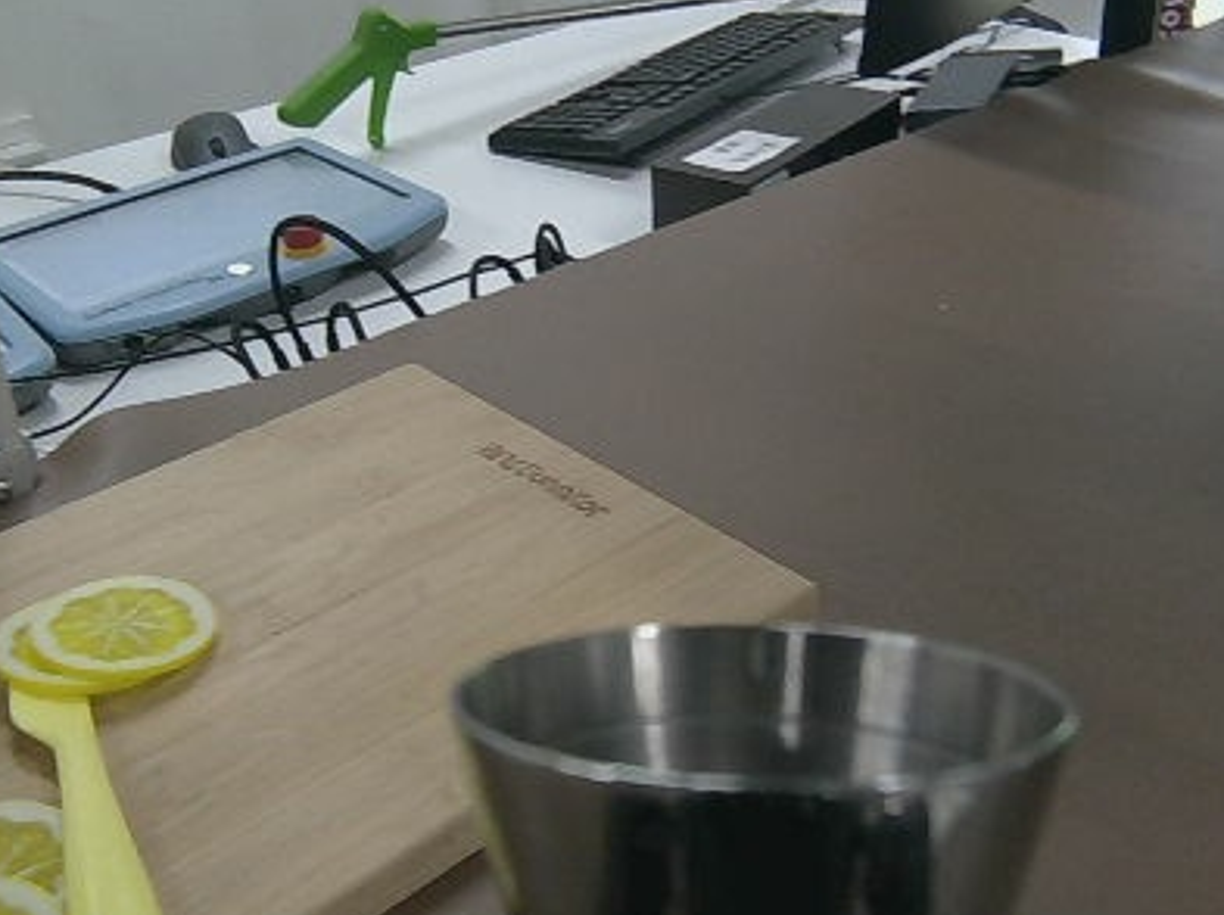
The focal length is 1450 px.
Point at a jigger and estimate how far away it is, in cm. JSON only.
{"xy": [758, 832], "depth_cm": 13.9}
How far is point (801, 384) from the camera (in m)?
0.65
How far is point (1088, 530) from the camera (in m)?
0.54
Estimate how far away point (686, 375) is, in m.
0.66
